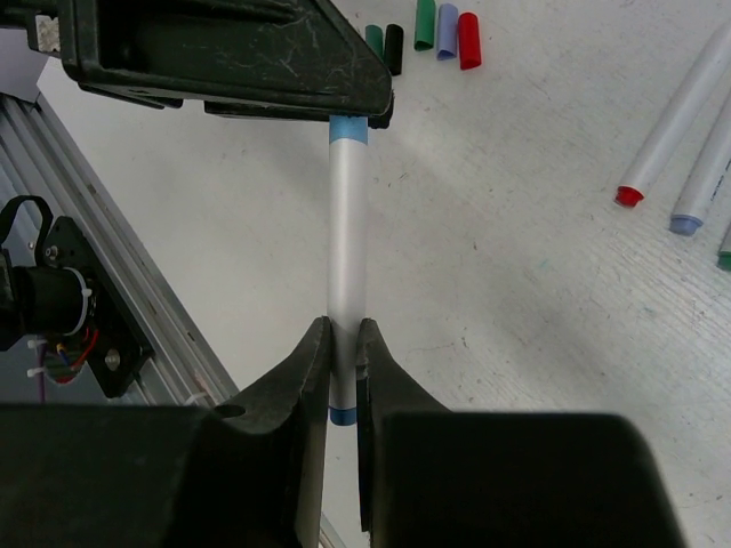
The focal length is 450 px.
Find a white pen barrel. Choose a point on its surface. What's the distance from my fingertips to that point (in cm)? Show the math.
Where the fingertips would meet: pixel (346, 330), depth ≈ 14.9 cm
White pen barrel: pixel (348, 131), depth ≈ 14.1 cm
Ahead = object depth − fingertip depth = 14.1 − 14.9 = -0.8 cm
Right of the fingertips ≈ 0.1 cm
Down from the fingertips ≈ -6.3 cm
Total distance = √(ahead² + right² + down²) = √((-0.8)² + 0.1² + (-6.3)²) = 6.4 cm
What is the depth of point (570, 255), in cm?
24.2
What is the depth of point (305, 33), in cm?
12.7
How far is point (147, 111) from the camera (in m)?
0.421
